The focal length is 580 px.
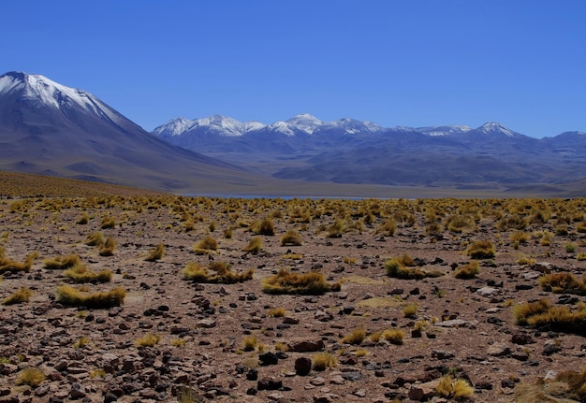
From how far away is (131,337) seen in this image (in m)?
8.89

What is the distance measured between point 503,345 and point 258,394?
3422 millimetres

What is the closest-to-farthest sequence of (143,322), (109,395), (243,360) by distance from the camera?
(109,395) < (243,360) < (143,322)

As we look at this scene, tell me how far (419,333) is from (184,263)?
26.9 feet

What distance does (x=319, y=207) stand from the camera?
108 ft

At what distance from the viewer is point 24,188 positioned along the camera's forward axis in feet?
180

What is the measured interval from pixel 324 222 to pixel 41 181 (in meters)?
45.0

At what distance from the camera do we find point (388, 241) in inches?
766

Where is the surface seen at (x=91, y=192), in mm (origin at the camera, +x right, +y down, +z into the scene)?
(-20679, -960, 59875)

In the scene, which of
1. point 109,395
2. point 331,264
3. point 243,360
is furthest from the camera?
point 331,264

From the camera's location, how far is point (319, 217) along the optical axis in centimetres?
2702

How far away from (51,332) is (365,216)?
18598 mm

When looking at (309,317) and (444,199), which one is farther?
(444,199)

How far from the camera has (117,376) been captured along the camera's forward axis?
7.18 m

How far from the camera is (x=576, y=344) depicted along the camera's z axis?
25.6ft

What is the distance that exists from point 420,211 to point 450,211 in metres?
1.62

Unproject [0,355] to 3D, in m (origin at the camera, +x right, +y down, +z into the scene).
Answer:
(-3.83, 2.02, 7.65)

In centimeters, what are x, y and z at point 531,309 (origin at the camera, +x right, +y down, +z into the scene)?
(368, 166, 902)

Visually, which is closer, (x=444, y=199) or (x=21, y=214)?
(x=21, y=214)

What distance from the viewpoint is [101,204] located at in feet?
119

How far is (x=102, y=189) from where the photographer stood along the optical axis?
2552 inches

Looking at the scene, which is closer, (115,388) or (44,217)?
(115,388)

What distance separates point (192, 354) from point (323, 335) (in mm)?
2029
